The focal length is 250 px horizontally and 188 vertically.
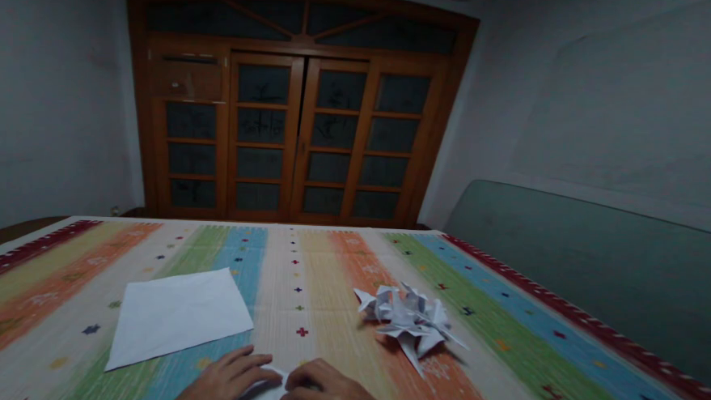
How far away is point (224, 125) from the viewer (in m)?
1.864

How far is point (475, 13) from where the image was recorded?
1810 millimetres

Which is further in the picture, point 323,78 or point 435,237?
point 323,78

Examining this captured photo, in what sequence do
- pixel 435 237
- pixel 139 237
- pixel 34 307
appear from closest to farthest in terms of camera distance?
pixel 34 307
pixel 139 237
pixel 435 237

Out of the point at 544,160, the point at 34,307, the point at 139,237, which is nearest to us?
the point at 34,307

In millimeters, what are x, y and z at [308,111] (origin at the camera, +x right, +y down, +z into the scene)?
(-394, -978, 2005)

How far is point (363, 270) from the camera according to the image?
70.2 centimetres

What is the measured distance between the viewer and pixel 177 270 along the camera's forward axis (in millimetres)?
538

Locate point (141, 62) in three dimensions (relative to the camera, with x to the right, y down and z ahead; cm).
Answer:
(-156.3, -134.8, 144.8)

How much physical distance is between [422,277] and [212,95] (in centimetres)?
205.9

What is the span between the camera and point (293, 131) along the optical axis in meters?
2.070

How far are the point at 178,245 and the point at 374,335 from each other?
56.0 centimetres

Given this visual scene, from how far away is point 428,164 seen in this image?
252.2 centimetres

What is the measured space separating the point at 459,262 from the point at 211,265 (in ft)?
2.298

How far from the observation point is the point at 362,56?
185.6 cm

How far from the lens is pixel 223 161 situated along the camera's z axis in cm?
201.9

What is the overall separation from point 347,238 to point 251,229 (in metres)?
0.334

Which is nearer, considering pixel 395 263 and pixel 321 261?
pixel 321 261

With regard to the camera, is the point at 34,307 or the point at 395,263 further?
the point at 395,263

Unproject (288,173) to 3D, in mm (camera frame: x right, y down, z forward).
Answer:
(-627, -333, 2261)

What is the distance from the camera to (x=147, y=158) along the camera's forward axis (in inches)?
72.32

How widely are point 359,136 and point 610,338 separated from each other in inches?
76.59

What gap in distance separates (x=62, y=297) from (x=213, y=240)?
1.153 feet
